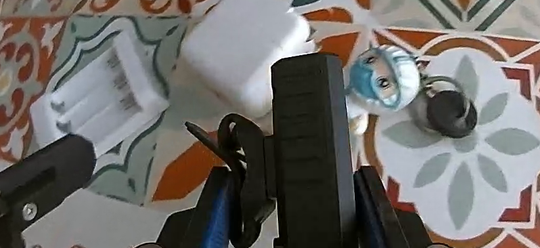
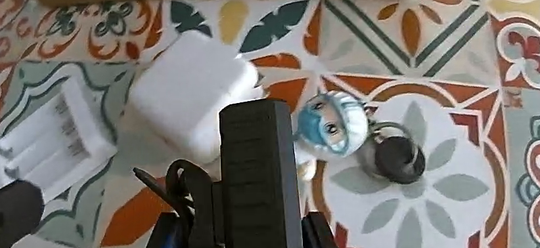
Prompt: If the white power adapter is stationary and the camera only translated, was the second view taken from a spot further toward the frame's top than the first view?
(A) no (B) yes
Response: (B) yes

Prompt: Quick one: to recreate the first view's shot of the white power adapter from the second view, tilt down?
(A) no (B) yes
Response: (B) yes

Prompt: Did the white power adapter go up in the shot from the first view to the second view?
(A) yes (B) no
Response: (B) no

